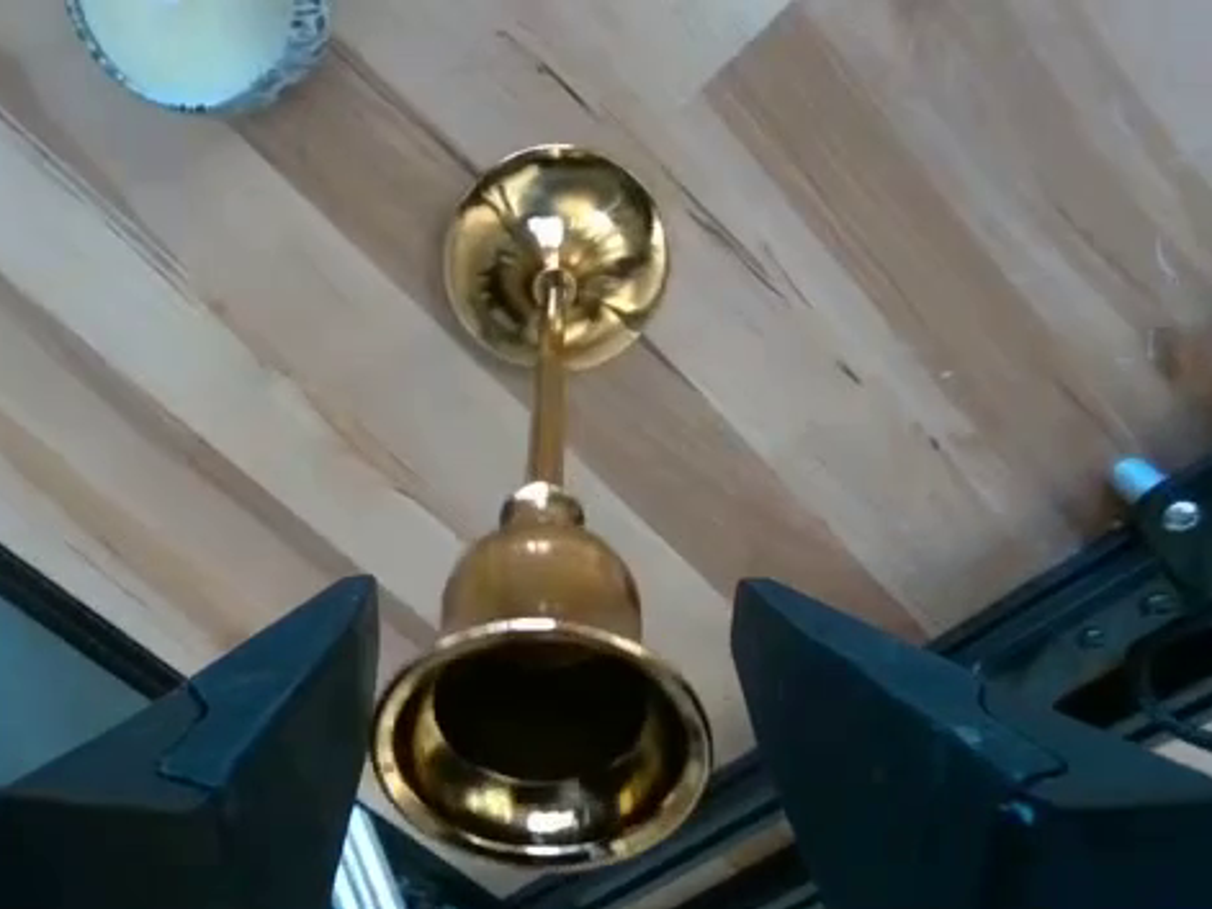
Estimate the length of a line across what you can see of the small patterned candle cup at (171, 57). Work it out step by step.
Actual size: about 5.5 cm
Edges: (93, 57), (317, 57)
Size in pixels = 317 - 93 = 224 px
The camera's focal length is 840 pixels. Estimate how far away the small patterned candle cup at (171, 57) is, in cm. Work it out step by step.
Distance from the camera = focal length * actual size / size in pixels = 840 * 5.5 / 224 = 20.6 cm
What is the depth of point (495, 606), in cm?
8.5
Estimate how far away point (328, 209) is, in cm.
25.1
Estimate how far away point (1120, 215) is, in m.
0.234
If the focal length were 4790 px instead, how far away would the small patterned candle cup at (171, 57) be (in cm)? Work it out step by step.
Distance from the camera = focal length * actual size / size in pixels = 4790 * 5.5 / 224 = 117.6 cm
